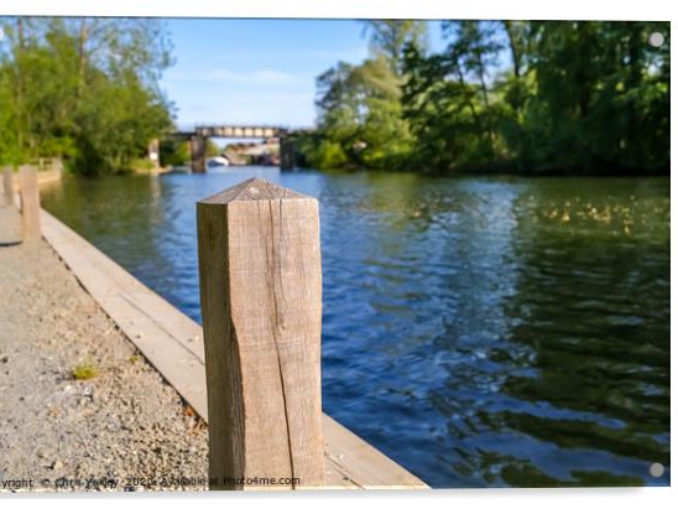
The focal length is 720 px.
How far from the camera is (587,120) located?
9552 millimetres

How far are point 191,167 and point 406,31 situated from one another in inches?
167

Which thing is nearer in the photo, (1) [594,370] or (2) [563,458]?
(2) [563,458]

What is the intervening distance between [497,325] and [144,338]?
10.1 ft

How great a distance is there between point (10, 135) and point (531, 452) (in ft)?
23.6

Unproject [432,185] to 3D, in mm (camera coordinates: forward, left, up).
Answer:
(15392, -1985, 1473)

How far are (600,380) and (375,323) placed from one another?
6.95 feet

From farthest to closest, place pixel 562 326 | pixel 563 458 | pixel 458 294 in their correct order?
pixel 458 294, pixel 562 326, pixel 563 458

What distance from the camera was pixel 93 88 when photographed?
10539 millimetres

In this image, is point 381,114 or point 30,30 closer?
point 30,30

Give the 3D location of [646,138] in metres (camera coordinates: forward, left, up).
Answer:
(6.21, -2.63, 0.99)

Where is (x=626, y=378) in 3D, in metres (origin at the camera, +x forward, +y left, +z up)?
(4.86, -1.92, -0.83)

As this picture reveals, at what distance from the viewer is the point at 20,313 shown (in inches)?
218

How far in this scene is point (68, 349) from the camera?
179 inches

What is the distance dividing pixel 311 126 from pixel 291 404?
5.09m

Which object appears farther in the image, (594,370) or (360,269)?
(360,269)

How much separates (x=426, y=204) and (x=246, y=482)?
1339 cm

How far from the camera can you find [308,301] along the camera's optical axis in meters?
1.82

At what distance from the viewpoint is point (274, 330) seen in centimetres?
179

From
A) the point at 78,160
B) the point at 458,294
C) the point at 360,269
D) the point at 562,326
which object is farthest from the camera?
the point at 78,160

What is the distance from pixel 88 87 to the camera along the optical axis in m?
10.3

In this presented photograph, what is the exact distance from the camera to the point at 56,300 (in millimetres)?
5980

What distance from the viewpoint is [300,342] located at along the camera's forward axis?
1820mm
